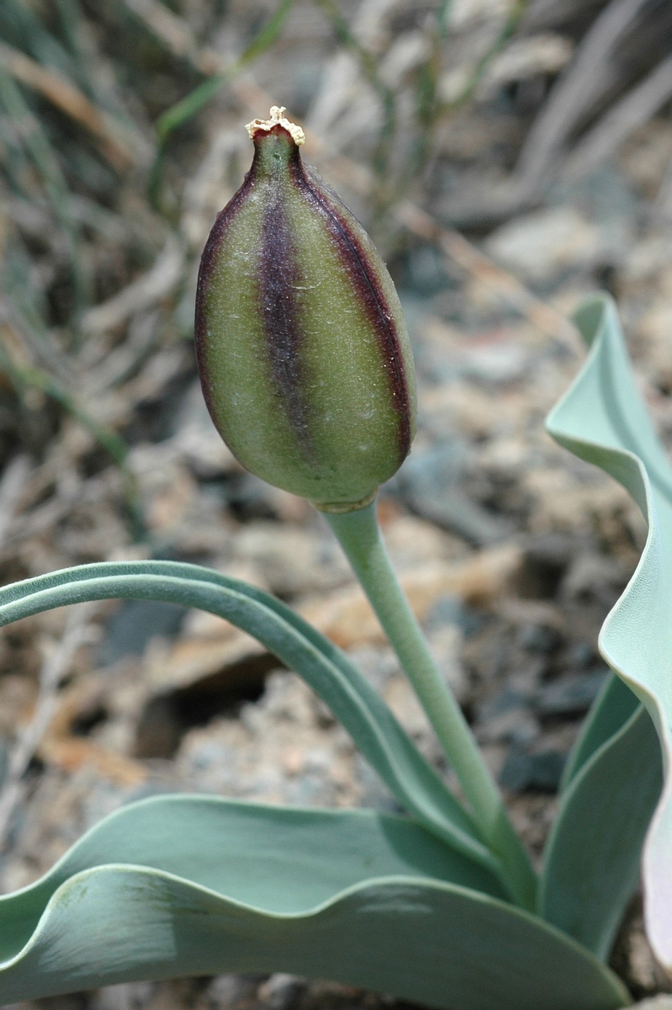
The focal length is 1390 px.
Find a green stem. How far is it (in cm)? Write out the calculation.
Pixel: (432, 691)
Endpoints: (347, 512), (531, 906)
Size in the image = sqrt((531 - 347)^2 + (906 - 512)^2) = 435 px
Real size ≈ 4.2 cm
Distance from the camera = focal length * real size / size in the image = 1390 * 4.2 / 435 = 13.4 cm
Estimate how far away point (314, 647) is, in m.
0.133
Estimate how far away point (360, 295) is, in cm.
11.2
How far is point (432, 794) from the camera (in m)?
0.143
